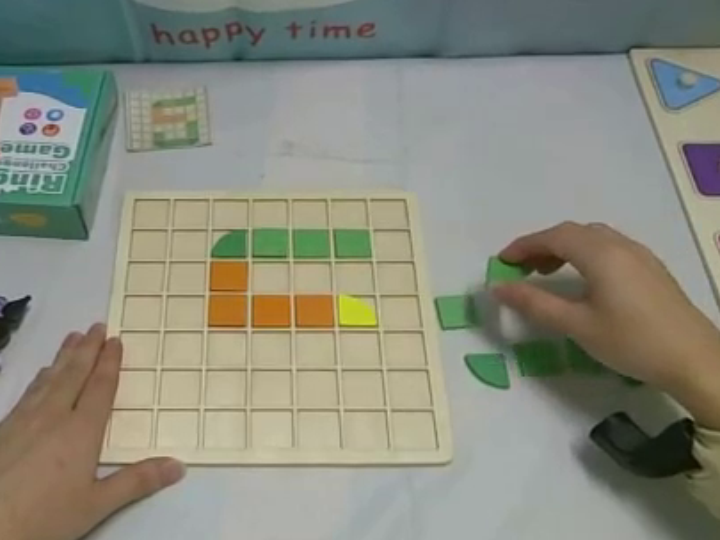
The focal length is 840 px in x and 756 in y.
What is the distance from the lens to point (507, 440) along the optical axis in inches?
22.25

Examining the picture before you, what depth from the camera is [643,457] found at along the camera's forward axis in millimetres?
521

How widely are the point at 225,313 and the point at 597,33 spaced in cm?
41.4

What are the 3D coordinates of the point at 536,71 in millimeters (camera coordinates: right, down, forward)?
(151, -193, 740)

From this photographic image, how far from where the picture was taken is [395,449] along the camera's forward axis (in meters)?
0.55

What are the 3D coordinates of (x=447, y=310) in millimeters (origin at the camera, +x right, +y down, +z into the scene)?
(57, 29, 602)

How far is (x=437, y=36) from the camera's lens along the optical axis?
704 mm

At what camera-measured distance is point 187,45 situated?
2.212 feet

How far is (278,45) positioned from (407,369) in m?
0.32

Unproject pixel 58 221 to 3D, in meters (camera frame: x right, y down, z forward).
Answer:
(-0.220, -0.038, 0.592)

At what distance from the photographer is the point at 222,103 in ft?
2.26

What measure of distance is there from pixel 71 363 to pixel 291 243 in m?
0.18

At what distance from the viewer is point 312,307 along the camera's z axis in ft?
1.95

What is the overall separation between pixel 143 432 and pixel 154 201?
0.19 m

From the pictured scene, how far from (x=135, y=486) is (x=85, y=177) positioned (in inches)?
9.62

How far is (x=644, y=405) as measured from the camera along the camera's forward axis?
537 mm

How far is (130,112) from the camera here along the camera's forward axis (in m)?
0.67
